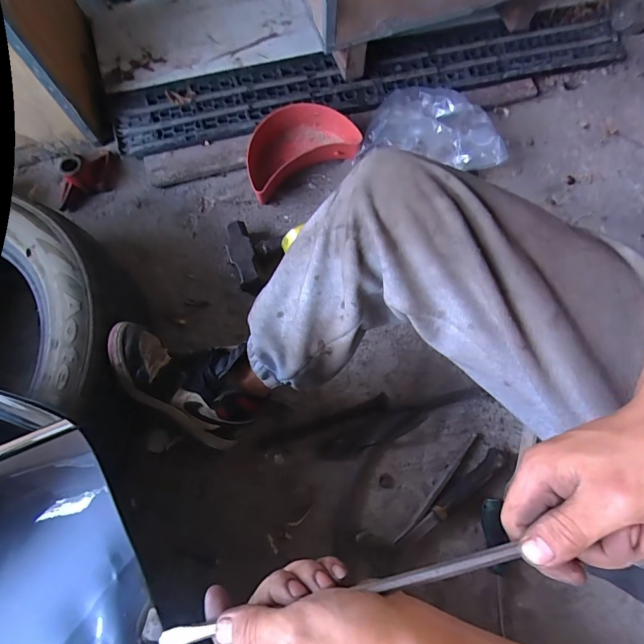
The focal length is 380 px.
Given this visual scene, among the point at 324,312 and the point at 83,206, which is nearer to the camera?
the point at 324,312

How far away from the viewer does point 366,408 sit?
67.7 cm

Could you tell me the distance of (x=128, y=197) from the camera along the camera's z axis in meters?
0.817

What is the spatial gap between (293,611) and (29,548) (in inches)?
8.99

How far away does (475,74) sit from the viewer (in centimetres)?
87.3

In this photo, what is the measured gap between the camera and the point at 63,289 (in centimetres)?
52.3

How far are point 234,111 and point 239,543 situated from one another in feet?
2.791

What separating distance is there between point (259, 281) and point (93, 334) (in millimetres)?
297

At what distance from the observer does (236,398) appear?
0.547m

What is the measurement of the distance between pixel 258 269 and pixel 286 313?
0.865ft

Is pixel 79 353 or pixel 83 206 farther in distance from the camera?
pixel 83 206

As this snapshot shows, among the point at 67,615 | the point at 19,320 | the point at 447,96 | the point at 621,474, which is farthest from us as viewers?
the point at 447,96

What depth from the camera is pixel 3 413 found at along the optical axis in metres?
0.406

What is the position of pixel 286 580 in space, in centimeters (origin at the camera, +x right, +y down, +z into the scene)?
(-2.4, 17.5, 25.7)

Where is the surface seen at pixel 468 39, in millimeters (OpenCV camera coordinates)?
(339, -655, 882)

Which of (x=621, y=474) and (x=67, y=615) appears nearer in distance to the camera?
(x=621, y=474)

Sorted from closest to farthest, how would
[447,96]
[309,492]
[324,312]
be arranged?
[324,312]
[309,492]
[447,96]

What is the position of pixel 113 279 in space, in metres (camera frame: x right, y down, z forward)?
(-0.342, -0.070, 0.624)

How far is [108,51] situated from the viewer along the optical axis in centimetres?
86.3

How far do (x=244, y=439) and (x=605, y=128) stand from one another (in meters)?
1.029

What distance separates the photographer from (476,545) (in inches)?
24.62

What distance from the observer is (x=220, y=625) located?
24.9 centimetres

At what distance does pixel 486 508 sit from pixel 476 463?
0.237 ft
